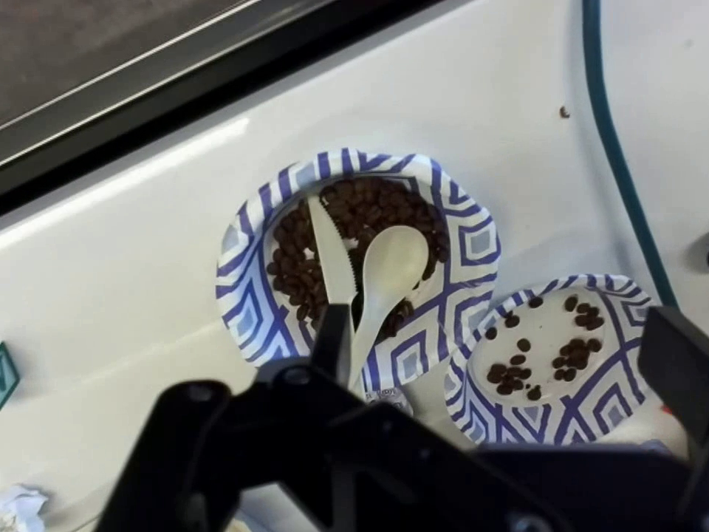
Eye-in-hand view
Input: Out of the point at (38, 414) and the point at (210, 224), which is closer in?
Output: point at (210, 224)
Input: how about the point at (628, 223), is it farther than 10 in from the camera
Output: yes
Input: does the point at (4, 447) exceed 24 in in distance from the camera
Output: no
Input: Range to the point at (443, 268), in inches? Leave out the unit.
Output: 12.7
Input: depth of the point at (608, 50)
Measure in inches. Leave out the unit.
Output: 11.1
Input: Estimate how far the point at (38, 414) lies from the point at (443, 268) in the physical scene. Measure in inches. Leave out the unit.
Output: 10.6
